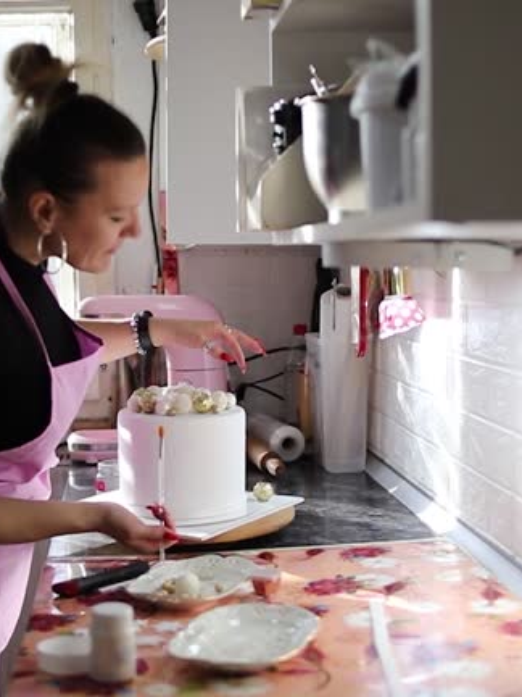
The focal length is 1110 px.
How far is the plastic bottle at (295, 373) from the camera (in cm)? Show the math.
Edges: (296, 323), (304, 435)
Real size ≈ 28.8 cm
Apparent size = √((304 − 296)² + (435 − 323)²) = 112 px
Depth = focal length × real size ÷ apparent size = 1110 × 28.8 ÷ 112 = 285.4 cm
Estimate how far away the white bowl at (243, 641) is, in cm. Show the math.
Edges: (172, 637), (316, 636)
Real size ≈ 16.8 cm
Apparent size = √((316 − 172)² + (637 − 636)²) = 144 px
Depth = focal length × real size ÷ apparent size = 1110 × 16.8 ÷ 144 = 129.5 cm
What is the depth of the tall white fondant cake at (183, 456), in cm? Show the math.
Edges: (181, 384), (181, 527)
Real size ≈ 23.5 cm
Apparent size = 527 − 384 = 143 px
Depth = focal length × real size ÷ apparent size = 1110 × 23.5 ÷ 143 = 182.4 cm
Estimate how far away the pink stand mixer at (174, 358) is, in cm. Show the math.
Edges: (78, 312), (220, 318)
Real size ≈ 33.2 cm
Apparent size = √((220 − 78)² + (318 − 312)²) = 142 px
Depth = focal length × real size ÷ apparent size = 1110 × 33.2 ÷ 142 = 259.5 cm
